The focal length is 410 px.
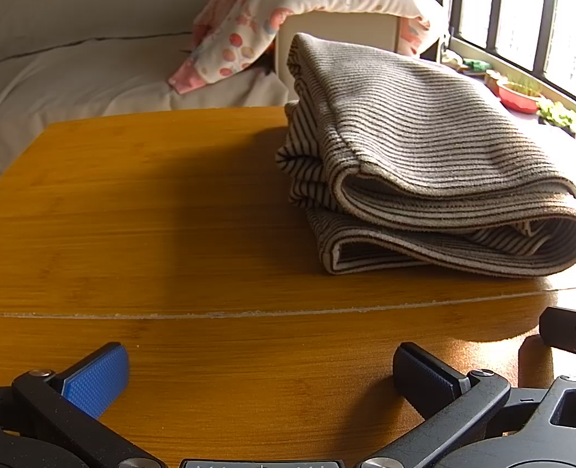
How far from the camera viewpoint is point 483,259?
7.61 inches

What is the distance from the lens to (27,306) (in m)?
0.169

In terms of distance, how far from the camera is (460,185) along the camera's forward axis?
0.187 meters

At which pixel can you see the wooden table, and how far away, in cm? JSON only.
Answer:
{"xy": [149, 227], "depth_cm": 22.3}

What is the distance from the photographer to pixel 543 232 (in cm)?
19.5

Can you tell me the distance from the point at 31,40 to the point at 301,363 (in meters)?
1.495

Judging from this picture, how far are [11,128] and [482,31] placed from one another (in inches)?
145.35

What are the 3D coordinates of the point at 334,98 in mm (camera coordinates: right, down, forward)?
(26, -74, 215)

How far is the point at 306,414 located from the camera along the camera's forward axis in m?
0.137

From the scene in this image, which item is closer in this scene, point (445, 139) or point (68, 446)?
point (68, 446)

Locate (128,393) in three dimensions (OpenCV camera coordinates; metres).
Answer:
(-0.060, 0.060, 0.139)

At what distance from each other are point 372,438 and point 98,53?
3.565 ft

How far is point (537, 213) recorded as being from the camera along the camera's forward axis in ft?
0.575

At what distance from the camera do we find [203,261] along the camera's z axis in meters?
0.202

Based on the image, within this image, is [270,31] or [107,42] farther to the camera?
[107,42]

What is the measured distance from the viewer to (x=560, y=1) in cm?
200.8

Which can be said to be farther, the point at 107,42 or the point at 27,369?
the point at 107,42

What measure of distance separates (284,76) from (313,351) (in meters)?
0.668
